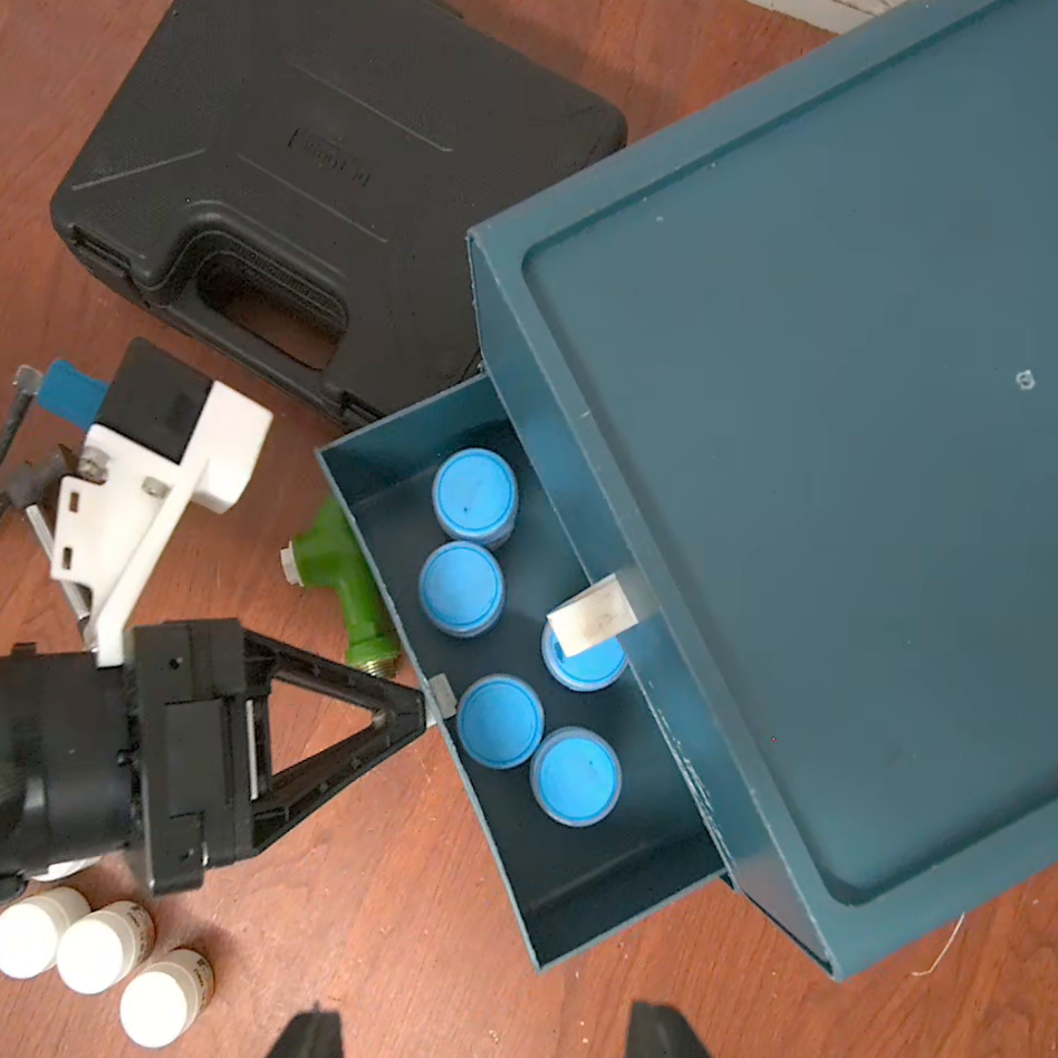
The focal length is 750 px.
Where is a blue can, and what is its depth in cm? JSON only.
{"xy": [478, 486], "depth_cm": 29.7}
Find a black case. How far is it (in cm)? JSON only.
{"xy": [321, 127], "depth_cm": 35.6}
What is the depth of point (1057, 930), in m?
0.38
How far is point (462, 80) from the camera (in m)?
0.36
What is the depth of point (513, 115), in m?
0.36
